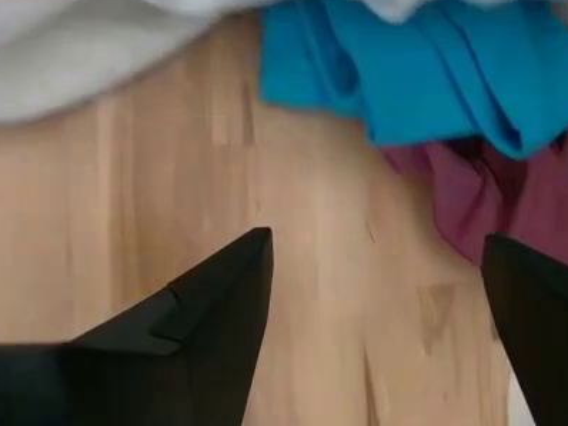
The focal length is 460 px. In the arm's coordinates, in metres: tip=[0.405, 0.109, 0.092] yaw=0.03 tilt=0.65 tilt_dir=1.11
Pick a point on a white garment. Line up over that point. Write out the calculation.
White garment: pixel (39, 2)
Where the gripper would land: (290, 256)
Error right in the image ≈ -0.092 m
Error up in the image ≈ 0.078 m
Image right, in the arm's axes = (cos(yaw), sin(yaw)) = (cos(0.03), sin(0.03)) = (1.000, 0.030)
Image up, in the arm's axes = (-sin(yaw), cos(yaw)) = (-0.030, 1.000)
Move = error right * image right + error up * image up = -0.092 * (1.000, 0.030) + 0.078 * (-0.030, 1.000) = (-0.094, 0.075) m
Target = tip + move = (0.405, 0.109) + (-0.094, 0.075) = (0.311, 0.184) m
Distance to move = sqrt((-0.094)^2 + 0.075^2) = 0.120 m
Lined up to begin with (within 0.02 m)? 0.120 >= 0.02, so no
